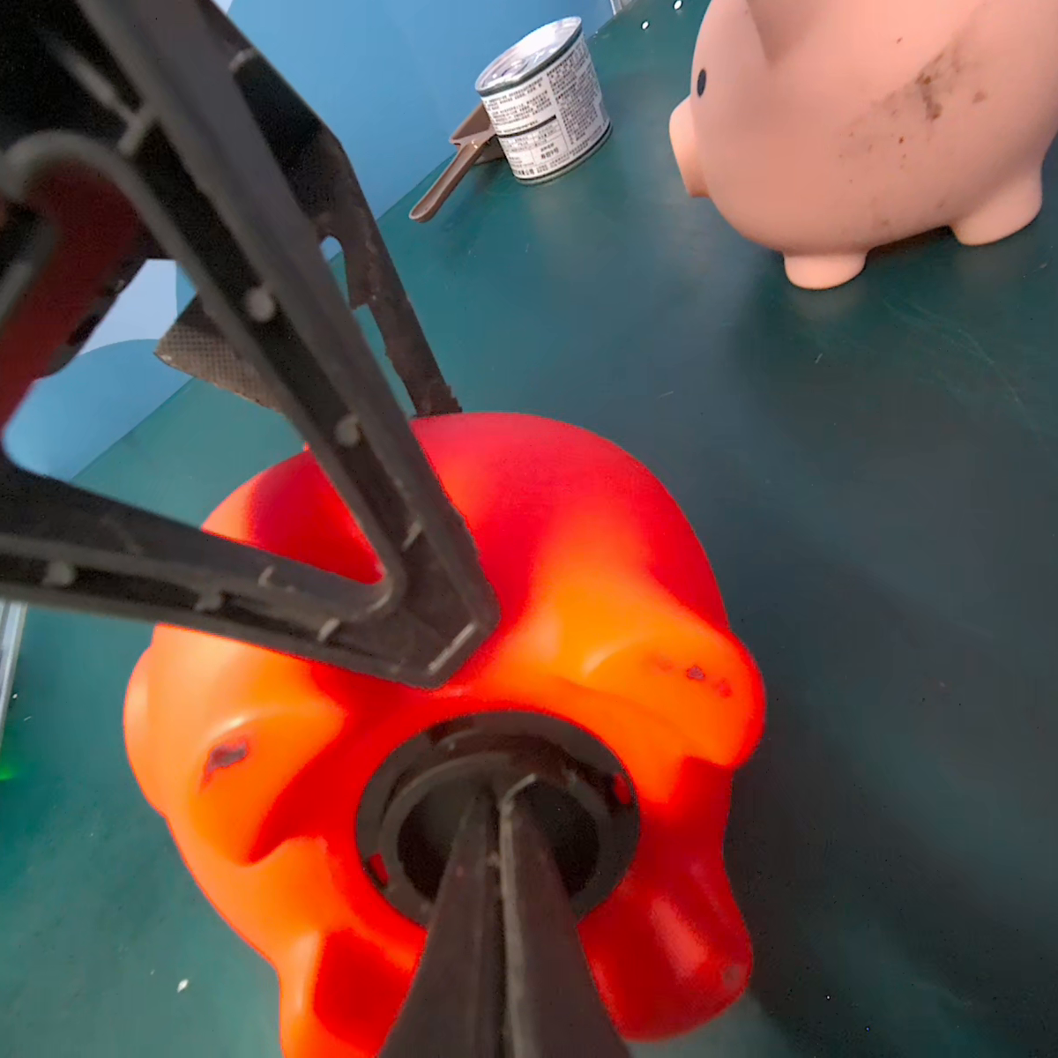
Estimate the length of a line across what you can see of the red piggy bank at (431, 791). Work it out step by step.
True size ≈ 9.4 cm
Edge pixels: (215, 908), (731, 630)
Apparent size = sqrt((731 - 215)^2 + (908 - 630)^2) = 586 px
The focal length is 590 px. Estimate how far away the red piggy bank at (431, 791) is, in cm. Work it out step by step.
Distance = focal length * true size / apparent size = 590 * 9.4 / 586 = 9.5 cm
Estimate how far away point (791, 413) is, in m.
0.202
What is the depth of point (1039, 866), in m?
0.111
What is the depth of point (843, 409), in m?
0.193
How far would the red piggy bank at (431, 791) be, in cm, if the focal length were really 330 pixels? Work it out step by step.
Distance = focal length * true size / apparent size = 330 * 9.4 / 586 = 5.3 cm
